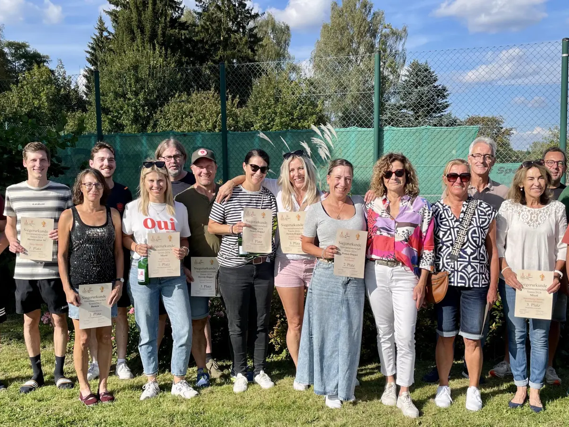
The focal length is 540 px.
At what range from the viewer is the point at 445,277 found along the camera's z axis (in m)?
3.76

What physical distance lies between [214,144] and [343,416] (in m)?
6.25

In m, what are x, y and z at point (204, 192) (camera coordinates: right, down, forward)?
(-0.66, -0.18, 4.47)

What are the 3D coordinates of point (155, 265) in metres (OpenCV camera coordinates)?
(-0.95, 0.39, 3.97)

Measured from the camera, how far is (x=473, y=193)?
14.3 ft

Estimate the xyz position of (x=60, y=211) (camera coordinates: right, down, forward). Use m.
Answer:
(-1.77, -0.02, 4.29)

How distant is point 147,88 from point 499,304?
8.43m

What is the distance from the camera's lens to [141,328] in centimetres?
410

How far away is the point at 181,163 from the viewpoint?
4741 millimetres

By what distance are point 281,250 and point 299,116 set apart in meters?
5.31

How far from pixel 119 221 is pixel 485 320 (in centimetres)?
283

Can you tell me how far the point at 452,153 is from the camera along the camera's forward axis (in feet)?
25.7

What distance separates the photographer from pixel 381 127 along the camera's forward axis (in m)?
7.50

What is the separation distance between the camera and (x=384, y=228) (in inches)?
149

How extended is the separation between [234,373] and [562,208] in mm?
2886

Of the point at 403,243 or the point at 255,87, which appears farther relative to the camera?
the point at 255,87

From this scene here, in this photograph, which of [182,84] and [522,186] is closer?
[522,186]

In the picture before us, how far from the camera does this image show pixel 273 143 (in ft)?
28.8

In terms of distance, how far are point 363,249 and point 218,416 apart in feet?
5.30

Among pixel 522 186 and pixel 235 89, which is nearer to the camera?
pixel 522 186

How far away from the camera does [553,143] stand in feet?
20.2
